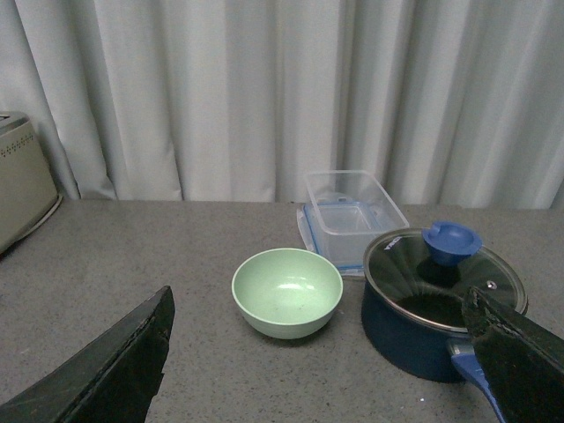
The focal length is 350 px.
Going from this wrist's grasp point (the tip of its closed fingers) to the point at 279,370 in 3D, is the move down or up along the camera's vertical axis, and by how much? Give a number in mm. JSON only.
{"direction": "down", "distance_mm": 147}

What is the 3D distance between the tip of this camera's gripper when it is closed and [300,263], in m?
0.381

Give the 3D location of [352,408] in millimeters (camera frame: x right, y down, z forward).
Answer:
(70, 192, 348)

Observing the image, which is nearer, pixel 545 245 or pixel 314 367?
pixel 314 367

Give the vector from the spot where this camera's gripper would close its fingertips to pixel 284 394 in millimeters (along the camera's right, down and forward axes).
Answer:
(-6, 162, 260)

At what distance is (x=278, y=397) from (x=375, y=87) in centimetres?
51.7

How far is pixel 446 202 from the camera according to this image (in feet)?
2.451

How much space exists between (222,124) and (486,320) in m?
0.599

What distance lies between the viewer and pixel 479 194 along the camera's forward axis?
705 millimetres

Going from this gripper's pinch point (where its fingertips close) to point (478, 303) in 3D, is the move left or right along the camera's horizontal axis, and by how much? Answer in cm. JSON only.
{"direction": "right", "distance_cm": 4.5}

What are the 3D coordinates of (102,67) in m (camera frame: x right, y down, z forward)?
(-0.309, -0.256, 0.598)

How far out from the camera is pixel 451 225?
1.251 ft

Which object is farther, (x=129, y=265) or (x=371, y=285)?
(x=129, y=265)

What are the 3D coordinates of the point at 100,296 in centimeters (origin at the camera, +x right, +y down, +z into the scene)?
(-25.3, 11.2, 48.3)

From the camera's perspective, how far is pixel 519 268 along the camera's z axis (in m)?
0.548

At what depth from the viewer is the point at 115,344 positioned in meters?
0.075

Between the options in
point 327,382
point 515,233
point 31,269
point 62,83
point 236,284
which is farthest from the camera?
point 515,233

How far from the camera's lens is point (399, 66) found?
1.958ft

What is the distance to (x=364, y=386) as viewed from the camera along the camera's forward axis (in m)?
0.369

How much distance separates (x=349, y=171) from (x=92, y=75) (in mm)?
495

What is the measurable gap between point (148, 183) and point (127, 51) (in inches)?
9.50

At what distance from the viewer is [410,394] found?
0.361 m

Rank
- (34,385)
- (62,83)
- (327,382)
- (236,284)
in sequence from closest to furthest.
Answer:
(34,385) → (327,382) → (236,284) → (62,83)

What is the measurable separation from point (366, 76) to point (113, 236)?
525 millimetres

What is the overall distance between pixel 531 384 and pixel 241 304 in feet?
1.166

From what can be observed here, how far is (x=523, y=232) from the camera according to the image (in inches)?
25.04

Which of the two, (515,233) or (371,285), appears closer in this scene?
(371,285)
